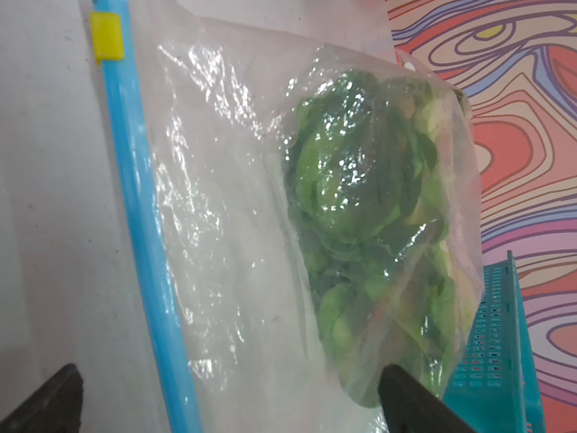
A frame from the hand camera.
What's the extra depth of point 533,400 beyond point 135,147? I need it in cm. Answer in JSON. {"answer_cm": 48.4}
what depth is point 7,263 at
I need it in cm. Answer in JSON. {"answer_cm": 8.8}
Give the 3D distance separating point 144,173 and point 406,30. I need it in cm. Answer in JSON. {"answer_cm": 64.7}
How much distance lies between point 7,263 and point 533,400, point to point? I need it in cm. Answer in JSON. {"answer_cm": 71.6}
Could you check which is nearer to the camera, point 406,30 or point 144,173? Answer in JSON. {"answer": "point 144,173"}
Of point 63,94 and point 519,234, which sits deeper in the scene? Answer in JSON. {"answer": "point 519,234"}
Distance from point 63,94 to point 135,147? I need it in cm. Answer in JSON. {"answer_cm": 4.0}
